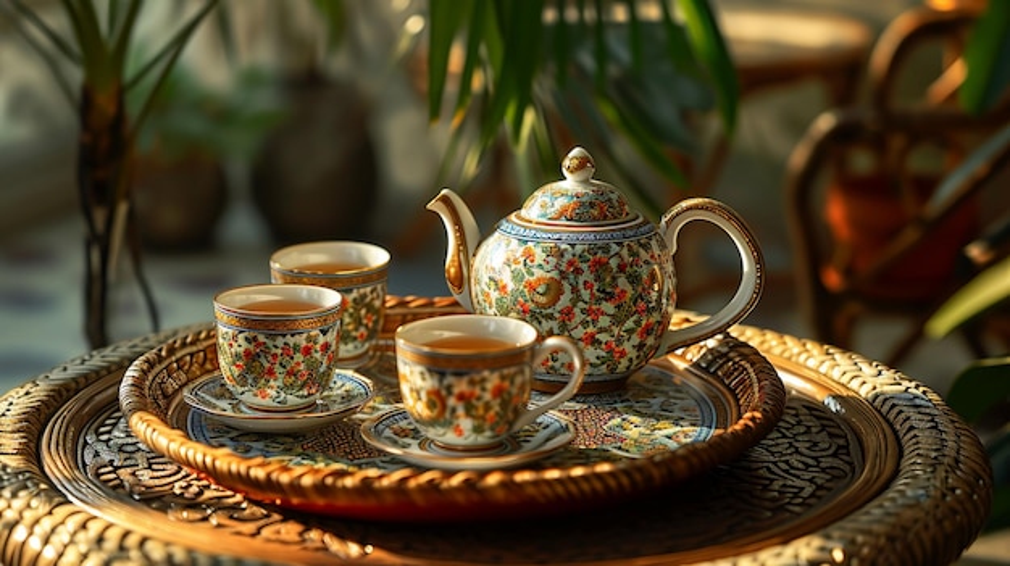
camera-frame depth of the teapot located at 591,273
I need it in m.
About 1.24 m.
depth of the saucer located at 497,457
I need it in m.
About 1.13 m.
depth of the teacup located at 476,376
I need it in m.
About 1.12 m.
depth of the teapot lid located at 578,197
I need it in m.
About 1.27 m.
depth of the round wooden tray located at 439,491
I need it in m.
About 1.07 m.
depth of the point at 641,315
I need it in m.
About 1.26 m.
